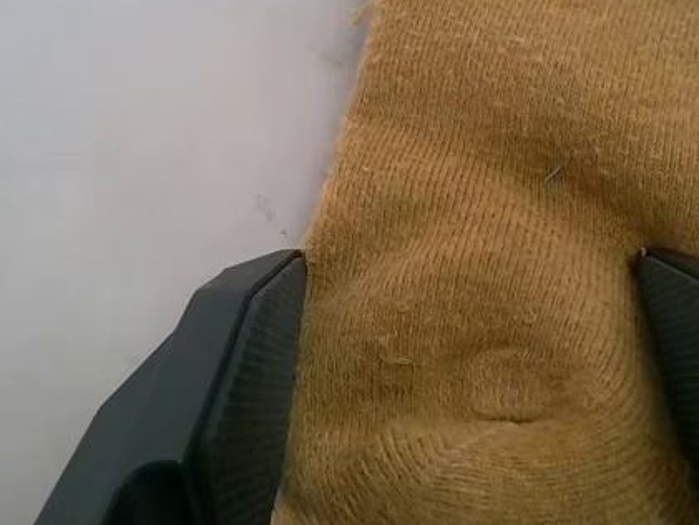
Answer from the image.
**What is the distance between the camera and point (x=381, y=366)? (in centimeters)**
9.3

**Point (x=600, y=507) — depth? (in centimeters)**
7.6

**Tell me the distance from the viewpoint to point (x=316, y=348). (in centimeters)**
9.9

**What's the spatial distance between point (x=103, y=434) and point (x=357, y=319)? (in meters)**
0.041

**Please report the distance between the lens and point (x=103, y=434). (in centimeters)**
6.5

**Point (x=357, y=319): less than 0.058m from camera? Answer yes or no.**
no

